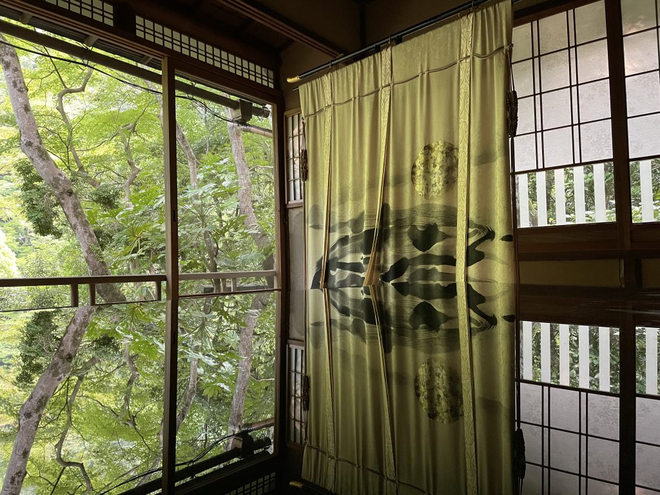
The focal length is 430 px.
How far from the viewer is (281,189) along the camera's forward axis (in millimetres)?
4445

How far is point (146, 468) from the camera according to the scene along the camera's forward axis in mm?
562

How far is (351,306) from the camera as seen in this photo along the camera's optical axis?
1743mm

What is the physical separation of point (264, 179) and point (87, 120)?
10.1 feet

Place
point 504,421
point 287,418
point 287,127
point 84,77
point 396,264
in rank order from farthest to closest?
point 84,77, point 287,127, point 396,264, point 287,418, point 504,421

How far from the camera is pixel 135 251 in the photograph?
6.57 metres

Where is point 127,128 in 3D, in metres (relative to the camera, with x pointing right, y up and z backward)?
(-3.27, 1.92, -6.97)

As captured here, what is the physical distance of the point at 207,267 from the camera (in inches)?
288

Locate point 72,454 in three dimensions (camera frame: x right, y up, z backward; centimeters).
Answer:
(-33, -27, -56)

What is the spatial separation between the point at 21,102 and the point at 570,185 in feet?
24.7

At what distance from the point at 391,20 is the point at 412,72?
35.3 inches

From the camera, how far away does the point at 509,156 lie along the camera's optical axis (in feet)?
8.78

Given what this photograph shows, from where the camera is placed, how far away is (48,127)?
6.32m

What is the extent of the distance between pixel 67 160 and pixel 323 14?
15.8 ft

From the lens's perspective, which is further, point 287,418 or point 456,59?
point 456,59

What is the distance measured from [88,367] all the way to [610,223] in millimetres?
3165

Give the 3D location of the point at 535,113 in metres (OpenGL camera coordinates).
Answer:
(1.54, 1.00, -3.24)

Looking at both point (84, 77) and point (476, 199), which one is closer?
point (476, 199)

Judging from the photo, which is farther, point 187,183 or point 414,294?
point 187,183

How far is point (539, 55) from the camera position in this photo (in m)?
3.20

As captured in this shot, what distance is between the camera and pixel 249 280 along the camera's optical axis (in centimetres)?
805

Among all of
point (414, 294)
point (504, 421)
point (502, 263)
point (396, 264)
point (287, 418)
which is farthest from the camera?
point (396, 264)

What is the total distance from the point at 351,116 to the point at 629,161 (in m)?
2.00
